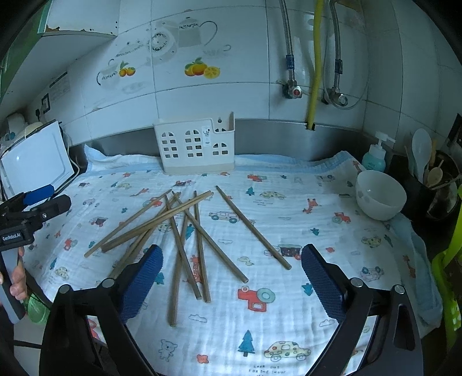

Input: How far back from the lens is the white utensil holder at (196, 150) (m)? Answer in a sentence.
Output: I'd estimate 0.407 meters.
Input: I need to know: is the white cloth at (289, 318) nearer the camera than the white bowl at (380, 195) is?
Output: Yes.
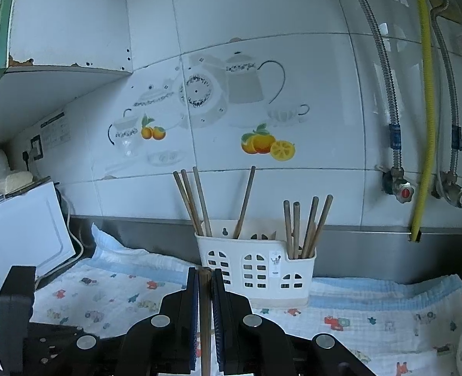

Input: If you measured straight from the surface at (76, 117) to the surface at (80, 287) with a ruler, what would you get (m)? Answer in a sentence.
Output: I'd say 0.461 meters.
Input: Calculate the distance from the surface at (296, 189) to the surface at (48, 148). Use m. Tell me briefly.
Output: Just about 0.761 meters.
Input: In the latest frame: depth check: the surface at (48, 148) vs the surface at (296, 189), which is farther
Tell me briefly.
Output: The surface at (48, 148).
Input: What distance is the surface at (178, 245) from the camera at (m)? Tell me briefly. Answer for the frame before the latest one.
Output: Approximately 0.258 meters.
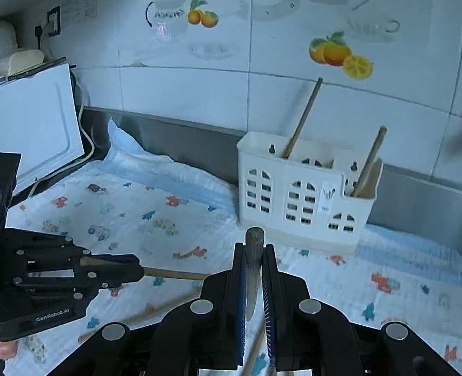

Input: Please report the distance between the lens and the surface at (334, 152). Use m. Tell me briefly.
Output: 0.376 meters.
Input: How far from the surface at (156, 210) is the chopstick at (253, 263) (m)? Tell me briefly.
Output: Best guess: 0.389 meters.
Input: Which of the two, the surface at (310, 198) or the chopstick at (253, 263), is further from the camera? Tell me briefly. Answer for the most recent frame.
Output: The surface at (310, 198), I'd say.
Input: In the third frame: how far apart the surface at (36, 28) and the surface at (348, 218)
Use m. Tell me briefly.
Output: Around 0.997 meters.
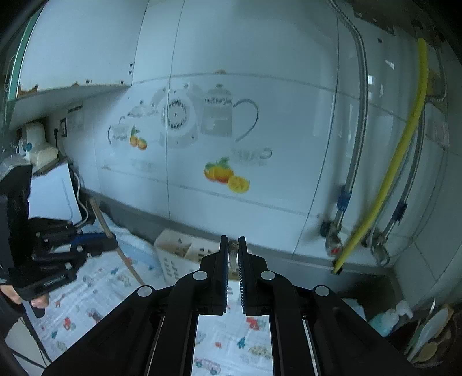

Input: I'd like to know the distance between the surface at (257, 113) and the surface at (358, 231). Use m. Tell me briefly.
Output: About 0.315 meters apart.
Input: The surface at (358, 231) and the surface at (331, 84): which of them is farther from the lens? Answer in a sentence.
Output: It would be the surface at (358, 231).
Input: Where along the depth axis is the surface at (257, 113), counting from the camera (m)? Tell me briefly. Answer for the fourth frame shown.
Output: Close to 0.292 meters.
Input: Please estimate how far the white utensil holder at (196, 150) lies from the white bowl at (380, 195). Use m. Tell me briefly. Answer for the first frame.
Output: Best guess: 0.443 meters.
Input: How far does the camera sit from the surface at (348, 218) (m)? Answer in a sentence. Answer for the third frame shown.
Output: It's 0.355 meters away.
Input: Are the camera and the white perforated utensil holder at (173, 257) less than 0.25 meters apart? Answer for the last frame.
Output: No.
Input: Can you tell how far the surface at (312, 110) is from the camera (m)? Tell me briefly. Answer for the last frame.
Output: About 0.260 meters.
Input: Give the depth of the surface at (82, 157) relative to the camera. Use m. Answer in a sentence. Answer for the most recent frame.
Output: I'd estimate 0.497 meters.
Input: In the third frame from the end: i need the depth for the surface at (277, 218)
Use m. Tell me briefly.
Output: 0.460 meters from the camera.
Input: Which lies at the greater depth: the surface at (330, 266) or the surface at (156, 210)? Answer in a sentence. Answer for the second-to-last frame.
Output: I think the surface at (156, 210).
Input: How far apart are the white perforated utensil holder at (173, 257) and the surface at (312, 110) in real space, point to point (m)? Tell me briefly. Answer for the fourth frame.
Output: Best guess: 0.373 meters.
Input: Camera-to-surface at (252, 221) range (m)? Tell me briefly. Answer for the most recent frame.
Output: Maybe 0.387 meters.
